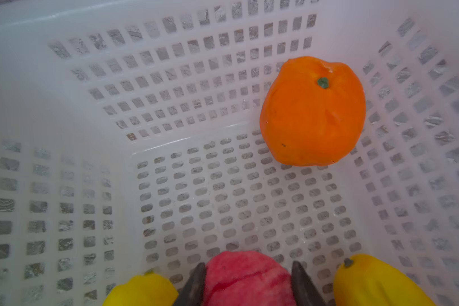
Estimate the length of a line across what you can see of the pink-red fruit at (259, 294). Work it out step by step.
True size: about 3.7 cm
Opposite edges: (203, 294), (293, 294)
Size in the image = 293 - 203 = 90 px
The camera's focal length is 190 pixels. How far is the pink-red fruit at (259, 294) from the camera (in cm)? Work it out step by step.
Distance from the camera = focal length * true size / size in the image = 190 * 3.7 / 90 = 7.8 cm
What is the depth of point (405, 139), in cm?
12.1
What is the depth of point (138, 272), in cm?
14.9
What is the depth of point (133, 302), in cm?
9.7
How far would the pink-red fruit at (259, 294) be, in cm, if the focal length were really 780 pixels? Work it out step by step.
Distance from the camera = focal length * true size / size in the image = 780 * 3.7 / 90 = 32.1 cm
